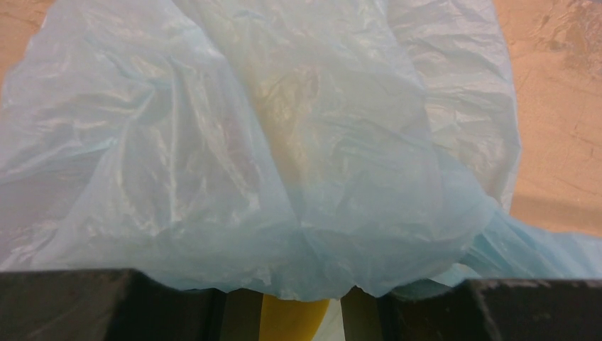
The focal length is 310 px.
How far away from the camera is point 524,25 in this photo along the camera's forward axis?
284 millimetres

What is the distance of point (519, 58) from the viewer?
27.7 centimetres

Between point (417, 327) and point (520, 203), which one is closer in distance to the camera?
point (417, 327)

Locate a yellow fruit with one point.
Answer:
(294,320)

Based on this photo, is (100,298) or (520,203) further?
(520,203)

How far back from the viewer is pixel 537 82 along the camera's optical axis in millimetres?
274

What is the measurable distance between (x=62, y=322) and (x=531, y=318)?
47mm

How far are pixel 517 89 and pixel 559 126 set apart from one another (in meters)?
0.048

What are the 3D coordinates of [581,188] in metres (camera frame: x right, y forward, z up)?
(0.235, 0.260, -0.012)

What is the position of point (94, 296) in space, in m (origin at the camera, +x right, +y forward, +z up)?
(-0.022, 0.032, -0.013)

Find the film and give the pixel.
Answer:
[284, 163]

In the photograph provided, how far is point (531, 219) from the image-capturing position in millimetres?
253

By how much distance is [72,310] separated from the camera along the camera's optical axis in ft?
0.102

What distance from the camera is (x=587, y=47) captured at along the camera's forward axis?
0.283 meters

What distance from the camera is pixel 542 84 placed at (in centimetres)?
27.4

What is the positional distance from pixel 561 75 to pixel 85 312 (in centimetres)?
36.8

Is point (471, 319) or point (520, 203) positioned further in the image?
point (520, 203)

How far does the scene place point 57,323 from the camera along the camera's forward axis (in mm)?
30

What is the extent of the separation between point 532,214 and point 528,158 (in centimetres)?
4.8
